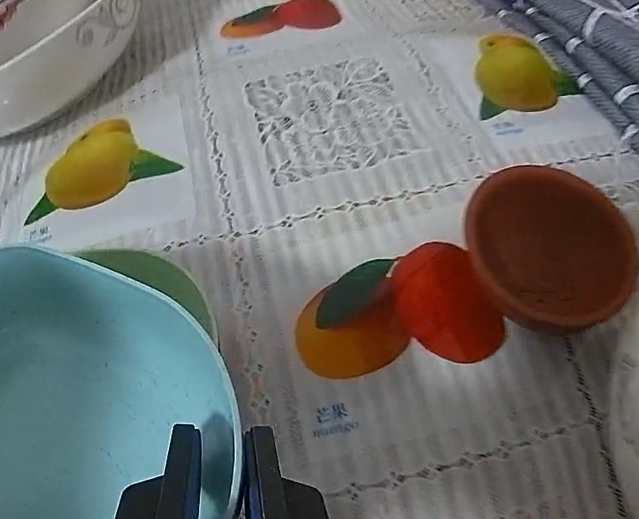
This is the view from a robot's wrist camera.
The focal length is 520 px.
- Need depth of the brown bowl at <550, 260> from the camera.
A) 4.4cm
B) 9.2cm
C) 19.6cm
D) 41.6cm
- C)
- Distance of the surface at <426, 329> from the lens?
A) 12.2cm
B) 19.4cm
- B)
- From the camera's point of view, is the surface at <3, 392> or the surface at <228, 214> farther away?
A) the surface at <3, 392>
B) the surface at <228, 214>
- B)
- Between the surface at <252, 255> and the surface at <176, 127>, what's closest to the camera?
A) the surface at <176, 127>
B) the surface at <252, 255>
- B)
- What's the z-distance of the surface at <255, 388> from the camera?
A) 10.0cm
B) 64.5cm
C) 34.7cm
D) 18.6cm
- D)
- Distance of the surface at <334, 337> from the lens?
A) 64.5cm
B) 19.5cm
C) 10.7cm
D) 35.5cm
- B)
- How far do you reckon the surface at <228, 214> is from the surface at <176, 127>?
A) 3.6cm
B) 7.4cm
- B)
